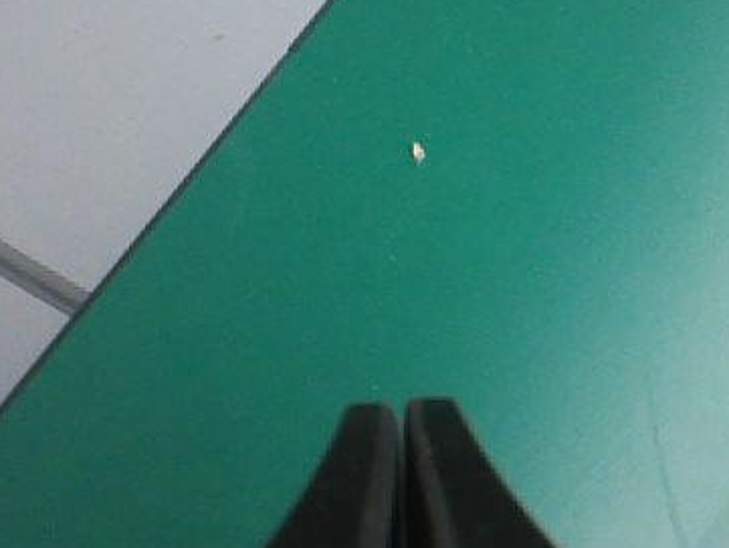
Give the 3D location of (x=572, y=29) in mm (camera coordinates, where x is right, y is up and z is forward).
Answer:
(71, 83, 333)

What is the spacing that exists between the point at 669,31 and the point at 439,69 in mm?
79

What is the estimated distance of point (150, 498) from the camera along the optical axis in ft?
0.935

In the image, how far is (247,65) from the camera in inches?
13.23

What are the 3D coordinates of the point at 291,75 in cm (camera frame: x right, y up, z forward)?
(-2.4, 6.7, 33.3)

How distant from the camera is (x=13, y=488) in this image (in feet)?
0.946

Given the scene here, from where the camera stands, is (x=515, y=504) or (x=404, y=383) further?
(x=404, y=383)

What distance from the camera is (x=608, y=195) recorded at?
31.1cm

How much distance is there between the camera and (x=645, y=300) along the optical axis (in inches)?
11.77

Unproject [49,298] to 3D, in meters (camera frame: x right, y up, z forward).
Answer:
(-0.096, -0.007, 0.311)

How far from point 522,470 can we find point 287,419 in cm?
6.8

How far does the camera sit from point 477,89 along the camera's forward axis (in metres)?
0.327

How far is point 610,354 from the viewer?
29.3cm

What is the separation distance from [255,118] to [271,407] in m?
0.097

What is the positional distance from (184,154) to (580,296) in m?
0.134

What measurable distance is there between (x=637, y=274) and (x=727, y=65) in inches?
3.23

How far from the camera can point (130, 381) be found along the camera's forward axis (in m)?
0.298

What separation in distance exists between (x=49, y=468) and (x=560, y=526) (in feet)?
0.471

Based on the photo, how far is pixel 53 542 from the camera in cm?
28.2

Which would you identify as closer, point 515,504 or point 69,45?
point 515,504

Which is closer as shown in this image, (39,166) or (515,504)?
(515,504)
